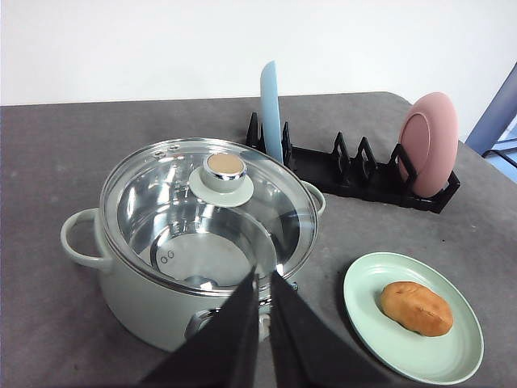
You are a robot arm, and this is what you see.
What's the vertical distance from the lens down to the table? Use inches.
16.9 inches.
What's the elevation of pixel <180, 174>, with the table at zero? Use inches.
4.5 inches.
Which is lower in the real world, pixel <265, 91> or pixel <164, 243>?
Pixel <164, 243>.
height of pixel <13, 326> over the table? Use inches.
0.0 inches.
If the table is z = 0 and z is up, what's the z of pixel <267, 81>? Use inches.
7.5 inches.
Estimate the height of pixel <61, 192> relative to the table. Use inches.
0.0 inches.
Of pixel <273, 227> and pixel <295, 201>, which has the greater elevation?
Pixel <295, 201>.
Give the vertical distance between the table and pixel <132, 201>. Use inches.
4.4 inches.
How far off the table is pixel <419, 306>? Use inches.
2.1 inches.
